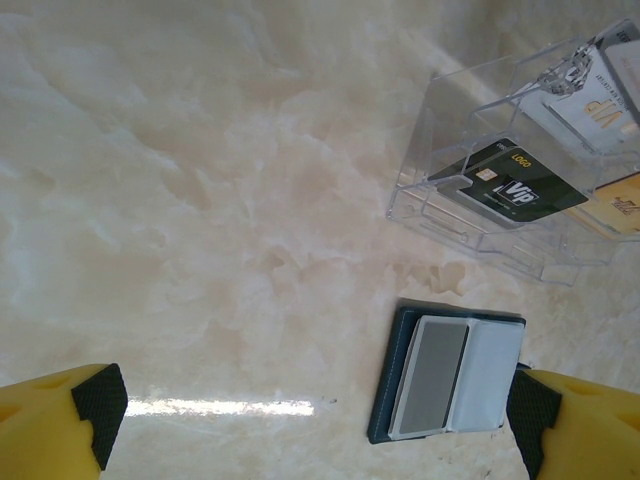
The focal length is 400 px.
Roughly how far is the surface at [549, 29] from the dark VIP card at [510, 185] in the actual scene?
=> About 0.183 m
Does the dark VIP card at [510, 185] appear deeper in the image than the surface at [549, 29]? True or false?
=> False
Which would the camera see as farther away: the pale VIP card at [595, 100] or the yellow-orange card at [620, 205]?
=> The yellow-orange card
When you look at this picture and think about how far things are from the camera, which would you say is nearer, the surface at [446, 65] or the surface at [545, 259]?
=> The surface at [446, 65]
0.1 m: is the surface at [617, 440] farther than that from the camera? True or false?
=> False
